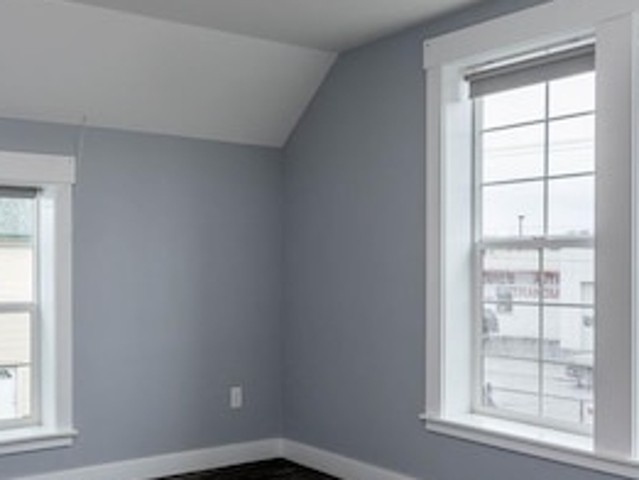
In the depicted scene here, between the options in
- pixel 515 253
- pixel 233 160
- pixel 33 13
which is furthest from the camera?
pixel 233 160

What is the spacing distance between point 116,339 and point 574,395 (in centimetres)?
228

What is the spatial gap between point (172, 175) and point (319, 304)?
3.87 feet

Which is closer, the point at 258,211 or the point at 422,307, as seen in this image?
the point at 422,307

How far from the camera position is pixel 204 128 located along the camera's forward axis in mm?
4419

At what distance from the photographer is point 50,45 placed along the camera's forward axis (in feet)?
11.3

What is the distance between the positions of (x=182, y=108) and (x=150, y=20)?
2.17ft

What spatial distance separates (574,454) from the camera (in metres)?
3.44

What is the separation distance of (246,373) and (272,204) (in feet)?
3.57

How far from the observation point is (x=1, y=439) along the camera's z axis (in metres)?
3.54

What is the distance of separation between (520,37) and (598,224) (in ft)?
2.97

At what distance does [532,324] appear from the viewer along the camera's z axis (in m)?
3.82

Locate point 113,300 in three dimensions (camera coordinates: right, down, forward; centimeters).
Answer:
(-116, 34, 407)

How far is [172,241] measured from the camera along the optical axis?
4351 millimetres

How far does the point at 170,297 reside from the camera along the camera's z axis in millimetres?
4339

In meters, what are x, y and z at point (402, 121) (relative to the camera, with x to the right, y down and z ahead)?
(0.39, -0.61, 4.14)

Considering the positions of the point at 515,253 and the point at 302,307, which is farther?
the point at 302,307

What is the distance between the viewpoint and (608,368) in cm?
338

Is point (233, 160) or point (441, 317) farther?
point (233, 160)

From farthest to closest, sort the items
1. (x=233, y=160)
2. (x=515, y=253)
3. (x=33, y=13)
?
(x=233, y=160), (x=515, y=253), (x=33, y=13)

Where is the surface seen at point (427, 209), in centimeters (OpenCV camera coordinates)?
(50, -15, 400)

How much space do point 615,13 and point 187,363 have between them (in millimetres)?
2723

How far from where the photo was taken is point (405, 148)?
4131 millimetres
